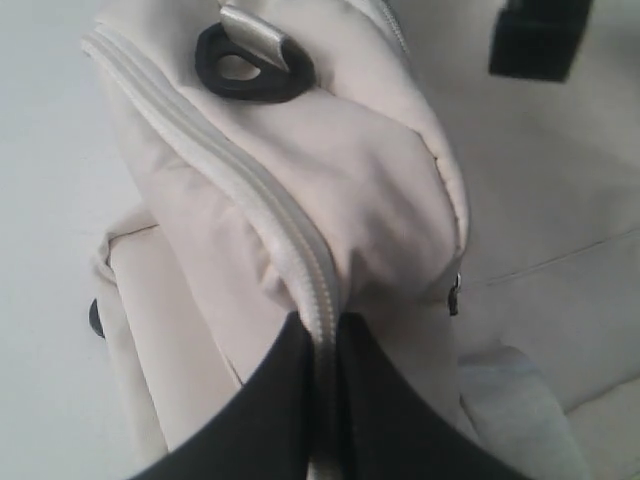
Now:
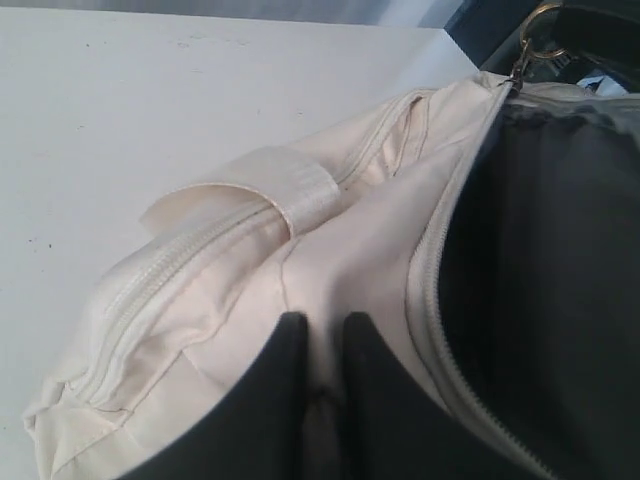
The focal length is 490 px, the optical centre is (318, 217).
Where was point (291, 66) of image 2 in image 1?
out of view
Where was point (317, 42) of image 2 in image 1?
out of view
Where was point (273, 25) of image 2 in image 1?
out of view
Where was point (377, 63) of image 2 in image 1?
out of view
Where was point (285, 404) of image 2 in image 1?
on the gripper
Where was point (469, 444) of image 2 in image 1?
on the gripper
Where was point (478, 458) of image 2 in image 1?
on the gripper
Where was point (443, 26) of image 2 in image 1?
out of view
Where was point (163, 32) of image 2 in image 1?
out of view
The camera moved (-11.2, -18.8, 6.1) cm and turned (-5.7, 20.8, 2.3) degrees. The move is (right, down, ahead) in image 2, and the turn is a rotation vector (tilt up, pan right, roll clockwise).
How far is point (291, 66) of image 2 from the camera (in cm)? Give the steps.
In image 1: out of view, so can't triangulate
Depth ≈ 50.6 cm
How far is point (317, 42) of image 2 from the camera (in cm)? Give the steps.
In image 1: out of view, so can't triangulate
Depth ≈ 56.6 cm
